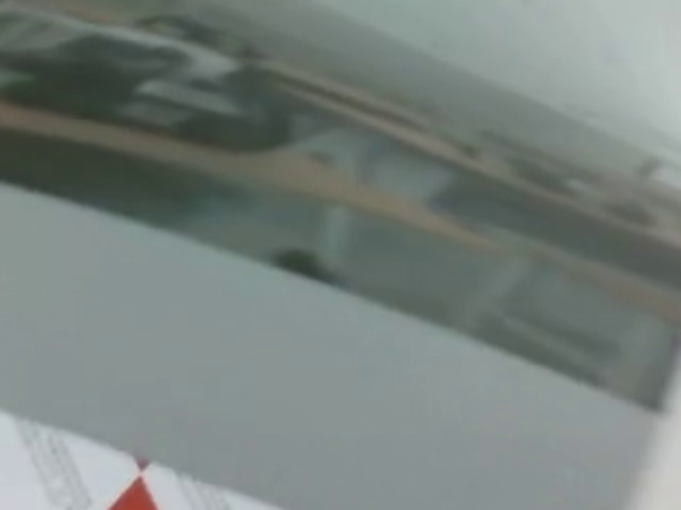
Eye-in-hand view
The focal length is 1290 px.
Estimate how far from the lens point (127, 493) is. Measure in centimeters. 34.2
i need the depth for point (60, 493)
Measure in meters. 0.322
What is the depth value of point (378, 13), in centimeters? 38.4
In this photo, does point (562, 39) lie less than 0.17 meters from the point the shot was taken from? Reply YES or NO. NO
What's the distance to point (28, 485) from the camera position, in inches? 12.3
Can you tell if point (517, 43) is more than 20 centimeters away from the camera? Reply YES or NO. YES
